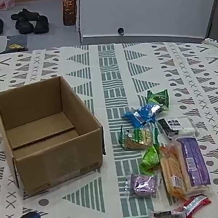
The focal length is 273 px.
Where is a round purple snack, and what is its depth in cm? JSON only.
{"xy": [143, 186], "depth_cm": 46.0}
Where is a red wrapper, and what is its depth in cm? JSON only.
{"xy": [195, 206], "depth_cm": 44.7}
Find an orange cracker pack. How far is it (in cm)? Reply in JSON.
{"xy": [172, 172], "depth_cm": 46.5}
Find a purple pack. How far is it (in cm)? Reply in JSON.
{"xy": [193, 161], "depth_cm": 48.1}
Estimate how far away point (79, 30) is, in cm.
185.2
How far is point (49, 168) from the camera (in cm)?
41.5
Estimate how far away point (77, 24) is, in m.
1.872
